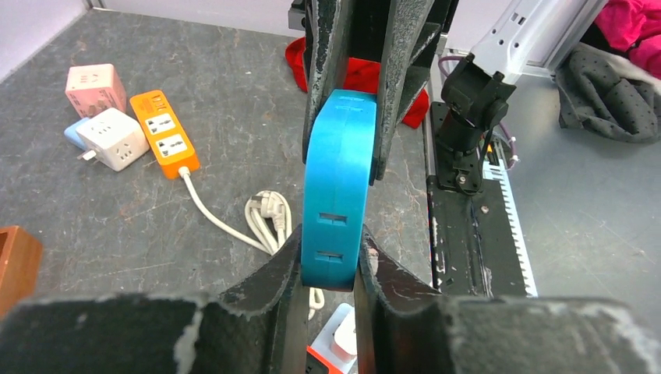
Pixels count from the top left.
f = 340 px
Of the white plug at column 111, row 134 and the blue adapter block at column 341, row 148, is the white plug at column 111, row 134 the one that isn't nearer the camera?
yes
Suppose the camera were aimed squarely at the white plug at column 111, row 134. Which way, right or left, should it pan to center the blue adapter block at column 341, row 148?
right
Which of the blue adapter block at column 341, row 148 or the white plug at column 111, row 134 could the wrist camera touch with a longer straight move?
the white plug
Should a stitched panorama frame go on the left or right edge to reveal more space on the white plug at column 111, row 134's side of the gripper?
left
